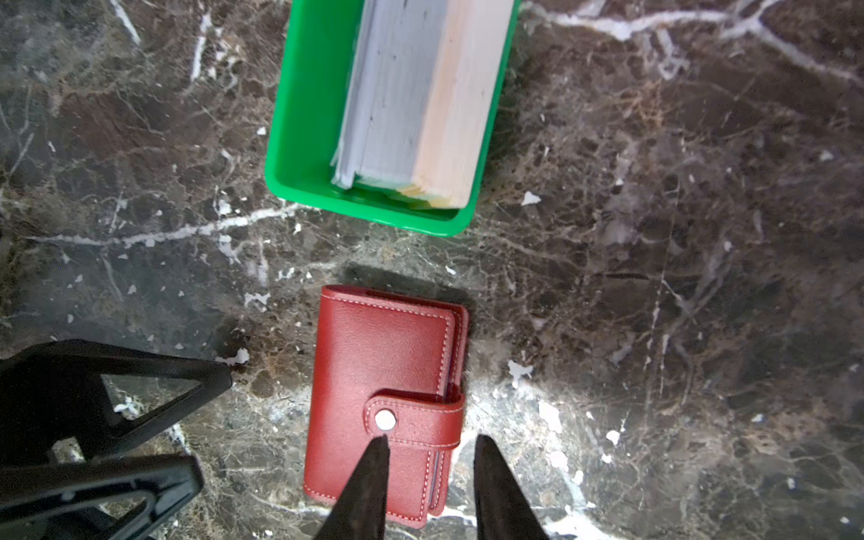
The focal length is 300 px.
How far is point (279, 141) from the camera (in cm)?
13.4
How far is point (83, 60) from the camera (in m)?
0.216
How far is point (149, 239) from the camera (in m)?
0.208
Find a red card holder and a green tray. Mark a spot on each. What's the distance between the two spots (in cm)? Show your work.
Red card holder: at (391, 340), depth ≈ 14.9 cm
Green tray: at (325, 21), depth ≈ 13.9 cm
Offset across the image ≈ 14.3 cm
Depth offset = 14.9 - 13.9 = 1.0 cm
Straight-line distance = √(offset across the image² + depth offset²) = √(14.3² + 1.0²) = 14.3 cm
